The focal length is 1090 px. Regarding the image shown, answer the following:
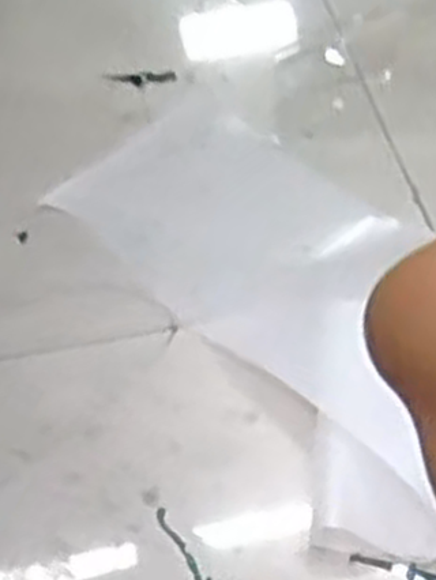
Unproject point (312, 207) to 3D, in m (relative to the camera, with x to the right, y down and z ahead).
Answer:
(0.083, -0.072, 0.957)

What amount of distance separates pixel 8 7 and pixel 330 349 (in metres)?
0.622

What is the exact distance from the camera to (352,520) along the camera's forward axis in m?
0.729

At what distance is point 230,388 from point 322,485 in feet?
0.360

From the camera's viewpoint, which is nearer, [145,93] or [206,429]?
[206,429]

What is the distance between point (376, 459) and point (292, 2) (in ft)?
1.949

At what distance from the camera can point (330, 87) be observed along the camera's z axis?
1.080 meters

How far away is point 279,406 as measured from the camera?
799mm

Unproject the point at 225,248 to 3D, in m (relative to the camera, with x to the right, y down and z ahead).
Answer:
(0.006, -0.036, 0.939)

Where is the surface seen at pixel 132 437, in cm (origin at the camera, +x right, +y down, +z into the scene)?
(-6.3, 11.0, 80.7)

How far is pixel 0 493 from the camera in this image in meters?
0.780

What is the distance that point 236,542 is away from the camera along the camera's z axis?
74.6 cm

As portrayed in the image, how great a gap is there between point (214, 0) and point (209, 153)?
0.958 ft

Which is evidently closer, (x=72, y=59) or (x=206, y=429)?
(x=206, y=429)

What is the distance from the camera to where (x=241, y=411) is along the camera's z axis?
0.809m

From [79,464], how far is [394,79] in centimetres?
51.2

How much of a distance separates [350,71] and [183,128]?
7.39 inches

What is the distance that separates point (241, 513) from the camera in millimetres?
758

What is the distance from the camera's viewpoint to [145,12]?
1.206 meters

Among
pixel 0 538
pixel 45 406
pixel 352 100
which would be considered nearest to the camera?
pixel 0 538

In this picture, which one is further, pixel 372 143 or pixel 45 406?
pixel 372 143

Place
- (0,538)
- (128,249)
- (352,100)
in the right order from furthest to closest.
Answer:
(352,100)
(128,249)
(0,538)

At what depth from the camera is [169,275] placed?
91.7cm
